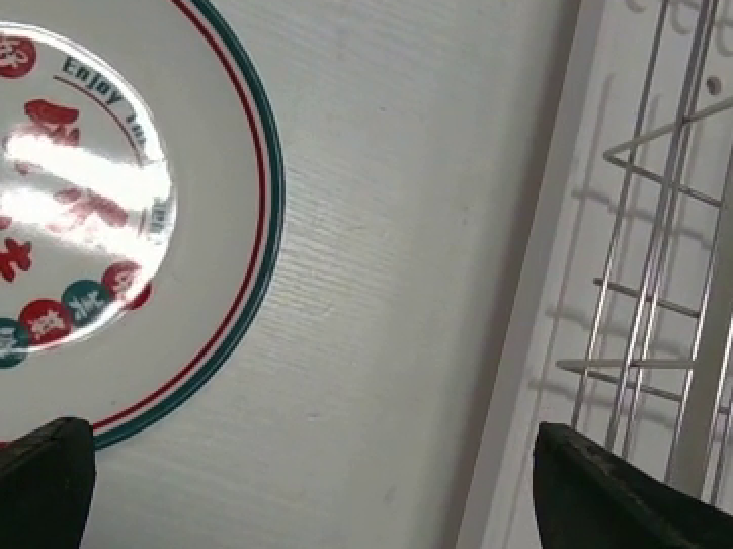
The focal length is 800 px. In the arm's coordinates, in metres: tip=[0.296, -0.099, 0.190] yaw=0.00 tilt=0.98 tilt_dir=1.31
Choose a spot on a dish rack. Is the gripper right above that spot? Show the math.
Dish rack: at (679, 327)
Where the gripper would land: (178, 412)
Gap right in the picture ≈ 0.239 m
Gap up in the picture ≈ 0.038 m
Picture right, in the arm's axes = (cos(yaw), sin(yaw)) = (cos(0.00), sin(0.00)) = (1.000, 0.000)
Picture up, in the arm's axes = (-sin(yaw), cos(yaw)) = (0.000, 1.000)
Move = gap right × picture right + gap up × picture up = 0.239 × (1.000, 0.000) + 0.038 × (0.000, 1.000) = (0.239, 0.038) m
Goal = tip + move = (0.296, -0.099) + (0.239, 0.038) = (0.535, -0.061) m
Length of the move = √(0.239² + 0.038²) = 0.242 m
Lined up (within 0.02 m)? 0.242 ≥ 0.02, so no
